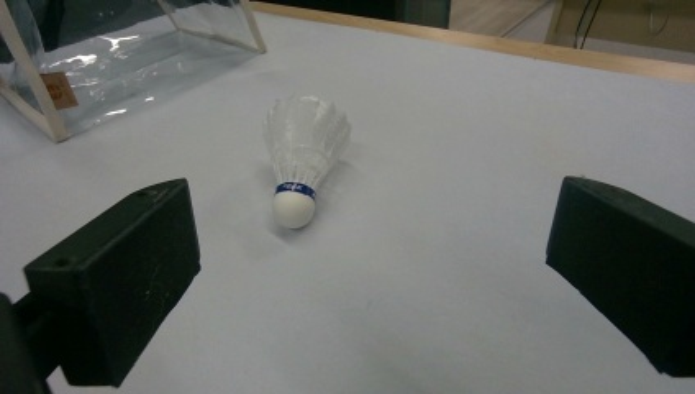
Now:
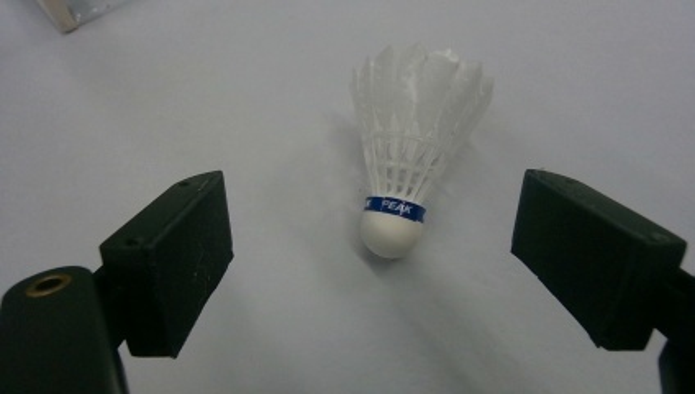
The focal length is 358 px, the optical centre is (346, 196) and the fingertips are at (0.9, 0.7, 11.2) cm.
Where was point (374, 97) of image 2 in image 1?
[273, 130]
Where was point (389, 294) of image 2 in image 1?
[299, 256]
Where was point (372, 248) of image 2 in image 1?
[283, 222]
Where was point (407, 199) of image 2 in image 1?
[299, 182]
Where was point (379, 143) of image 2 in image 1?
[279, 154]
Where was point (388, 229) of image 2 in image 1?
[287, 200]
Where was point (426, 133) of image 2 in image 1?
[306, 142]
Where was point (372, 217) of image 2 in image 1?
[279, 196]
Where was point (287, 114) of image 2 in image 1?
[224, 166]
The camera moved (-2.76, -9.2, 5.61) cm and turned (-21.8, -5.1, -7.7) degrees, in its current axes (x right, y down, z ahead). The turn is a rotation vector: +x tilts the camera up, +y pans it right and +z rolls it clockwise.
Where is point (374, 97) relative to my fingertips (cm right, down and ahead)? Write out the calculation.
In image 1: (273, 130)
Lens distortion: small
Corrected for the turn = (273, 130) rotated by (21.8, 5.1, 7.7) degrees = (318, -36)
Shift in y = -36 − 97 = -133 px
Pixels from centre = -36 − 196 = -232 px
Depth = (focal length × move down − pixels from centre × move ahead) / shift = (358 × (-9.2) − (-232) × 5.61) / (-133) = (-3293.6 − (-1301.52)) / (-133) = -1992.08 / (-133) = 15.0 cm
Right of the camera = (x − centre x) × depth / focal length = (374 − 346) × 15.0 / 358 = 1.2 cm
Down from the camera = (y − centre y) × depth / focal length = (97 − 196) × 15.0 / 358 = -4.1 cm
Offset = (right, down, depth) − fingertips = (1.2, -4.1, 15.0) − (0.9, 0.7, 11.2) = (0.3, -4.8, 3.8) cm
Between the fingers? no
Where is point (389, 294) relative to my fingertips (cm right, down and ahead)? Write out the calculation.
In image 1: (299, 256)
Lens distortion: small
Corrected for the turn = (299, 256) rotated by (21.8, 5.1, 7.7) degrees = (333, 114)
Shift in y = 114 − 294 = -180 px
Pixels from centre = 114 − 196 = -82 px
Depth = (focal length × move down − pixels from centre × move ahead) / shift = (358 × (-9.2) − (-82) × 5.61) / (-180) = (-3293.6 − (-460.02)) / (-180) = -2833.58 / (-180) = 15.7 cm
Right of the camera = (x − centre x) × depth / focal length = (389 − 346) × 15.7 / 358 = 1.9 cm
Down from the camera = (y − centre y) × depth / focal length = (294 − 196) × 15.7 / 358 = 4.3 cm
Offset = (right, down, depth) − fingertips = (1.9, 4.3, 15.7) − (0.9, 0.7, 11.2) = (1.0, 3.6, 4.5) cm
Between the fingers? no
